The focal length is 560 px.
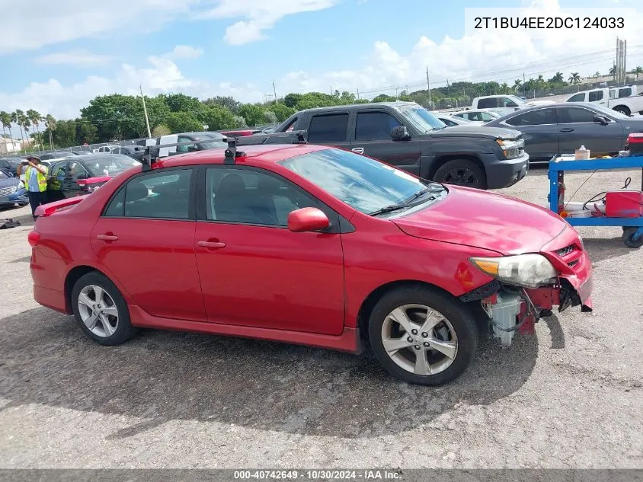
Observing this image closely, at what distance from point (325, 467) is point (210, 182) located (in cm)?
232

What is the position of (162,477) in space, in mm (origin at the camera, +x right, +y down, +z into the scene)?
(-879, 1311, 3089)

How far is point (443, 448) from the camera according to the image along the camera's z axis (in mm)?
3081

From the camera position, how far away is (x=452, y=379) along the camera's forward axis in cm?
364

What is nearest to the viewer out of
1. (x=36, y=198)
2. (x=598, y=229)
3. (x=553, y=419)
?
(x=553, y=419)

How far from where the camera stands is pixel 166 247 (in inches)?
172

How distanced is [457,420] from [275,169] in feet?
6.96

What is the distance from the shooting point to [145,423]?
3671mm

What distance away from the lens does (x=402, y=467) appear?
9.73ft

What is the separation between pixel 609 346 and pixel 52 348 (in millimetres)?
4709

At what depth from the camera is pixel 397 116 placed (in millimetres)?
9321

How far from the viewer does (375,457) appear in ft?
10.0

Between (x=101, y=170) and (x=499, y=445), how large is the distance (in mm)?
12453

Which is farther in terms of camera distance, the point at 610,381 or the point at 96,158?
the point at 96,158

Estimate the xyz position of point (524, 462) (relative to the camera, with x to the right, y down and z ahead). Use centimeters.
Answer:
(105, 115, 290)

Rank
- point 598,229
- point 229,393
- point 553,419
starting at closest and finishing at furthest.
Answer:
1. point 553,419
2. point 229,393
3. point 598,229

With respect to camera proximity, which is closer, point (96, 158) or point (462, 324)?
point (462, 324)

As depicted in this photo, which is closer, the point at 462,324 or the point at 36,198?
the point at 462,324

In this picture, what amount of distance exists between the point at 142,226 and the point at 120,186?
512 mm

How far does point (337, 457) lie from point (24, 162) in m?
14.6

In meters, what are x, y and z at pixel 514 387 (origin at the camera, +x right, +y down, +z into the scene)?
(1.24, 0.95, 3.60)

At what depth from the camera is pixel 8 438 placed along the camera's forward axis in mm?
3692

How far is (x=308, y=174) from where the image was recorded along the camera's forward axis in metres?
4.14
